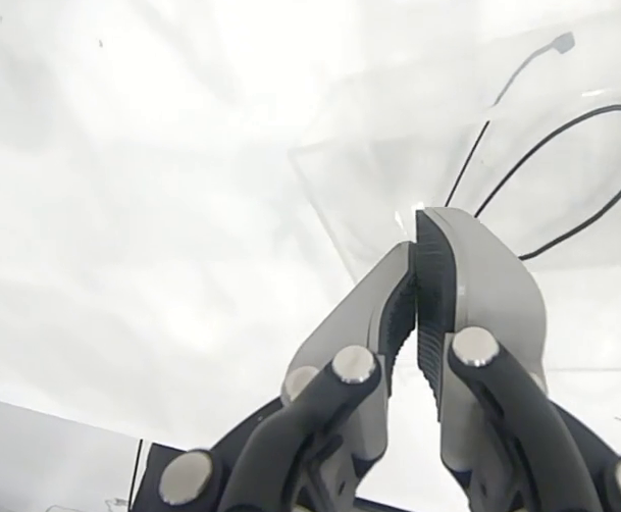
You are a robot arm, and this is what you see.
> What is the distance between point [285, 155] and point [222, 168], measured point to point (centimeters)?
about 2.7 cm
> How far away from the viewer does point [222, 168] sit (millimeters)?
about 177 mm
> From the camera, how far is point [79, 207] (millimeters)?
about 220 mm
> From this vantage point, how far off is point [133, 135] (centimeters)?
about 18.1 cm
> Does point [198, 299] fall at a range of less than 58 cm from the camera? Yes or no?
yes
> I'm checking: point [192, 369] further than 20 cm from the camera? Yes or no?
yes
